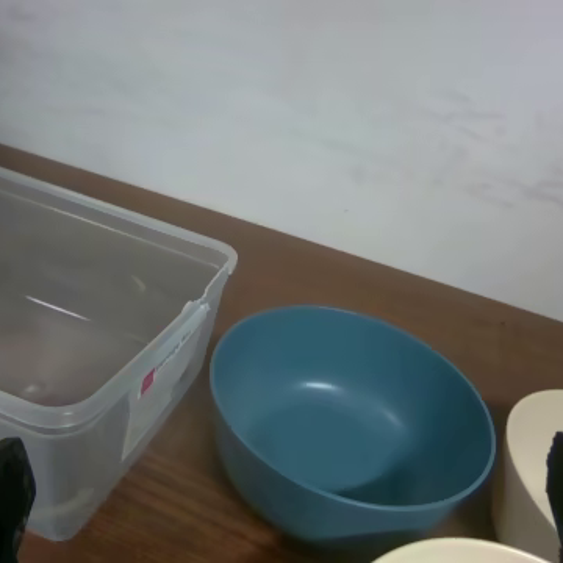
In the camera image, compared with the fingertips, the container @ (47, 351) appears higher.
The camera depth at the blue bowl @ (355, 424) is 36.0cm.
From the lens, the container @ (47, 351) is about 36.2cm away.
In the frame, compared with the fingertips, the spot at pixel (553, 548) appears lower.
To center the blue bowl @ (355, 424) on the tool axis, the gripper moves 5.4cm right and 17.2cm down.
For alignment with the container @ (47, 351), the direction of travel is left.
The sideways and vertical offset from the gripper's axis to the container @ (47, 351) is 16.6cm left and 12.6cm down.
